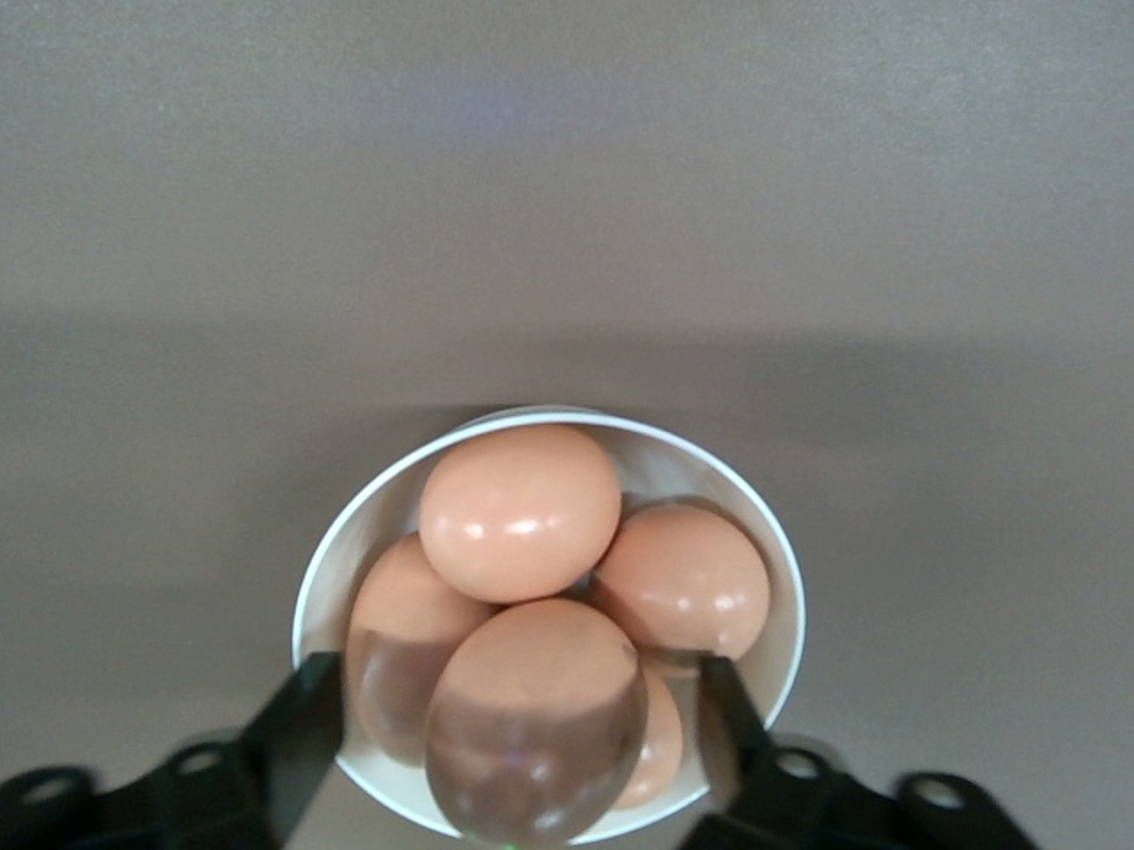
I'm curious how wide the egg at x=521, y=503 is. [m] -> Around 0.046 m.
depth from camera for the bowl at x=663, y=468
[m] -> Around 0.168 m.
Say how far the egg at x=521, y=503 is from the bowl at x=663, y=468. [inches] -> Around 1.6 in.
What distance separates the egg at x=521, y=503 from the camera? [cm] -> Around 14.5 cm.
